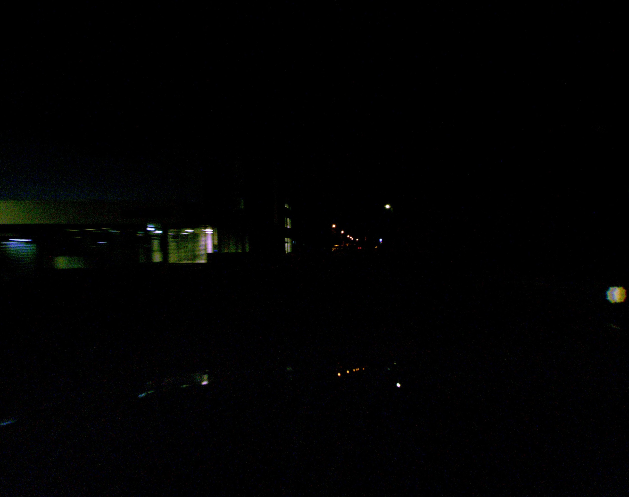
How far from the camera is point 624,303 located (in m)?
6.18

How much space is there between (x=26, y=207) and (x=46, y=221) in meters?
1.57

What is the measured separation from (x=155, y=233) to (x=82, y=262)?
6.02 m

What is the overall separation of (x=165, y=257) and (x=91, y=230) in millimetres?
6247

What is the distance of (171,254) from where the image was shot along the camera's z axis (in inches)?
783

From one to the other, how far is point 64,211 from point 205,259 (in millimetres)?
9437

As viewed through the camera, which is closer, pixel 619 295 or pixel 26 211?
pixel 619 295

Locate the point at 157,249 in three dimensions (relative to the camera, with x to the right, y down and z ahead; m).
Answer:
(-14.46, -0.17, 20.18)

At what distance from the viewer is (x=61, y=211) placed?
15.4 m

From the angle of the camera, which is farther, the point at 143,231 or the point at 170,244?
the point at 170,244

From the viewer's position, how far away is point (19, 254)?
1405 centimetres

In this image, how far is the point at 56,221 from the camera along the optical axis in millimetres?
15346

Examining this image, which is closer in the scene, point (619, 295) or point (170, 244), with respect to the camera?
point (619, 295)

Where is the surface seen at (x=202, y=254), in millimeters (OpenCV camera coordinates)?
(-9899, 318, 19264)

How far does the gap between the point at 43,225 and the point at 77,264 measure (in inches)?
130

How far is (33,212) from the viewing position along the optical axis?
49.7ft

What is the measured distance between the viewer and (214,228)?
19565 mm

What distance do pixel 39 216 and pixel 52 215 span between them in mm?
766

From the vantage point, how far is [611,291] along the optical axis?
7.38 meters

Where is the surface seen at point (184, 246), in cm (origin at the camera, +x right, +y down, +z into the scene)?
(-1168, -42, 1959)

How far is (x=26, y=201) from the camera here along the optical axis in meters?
16.3
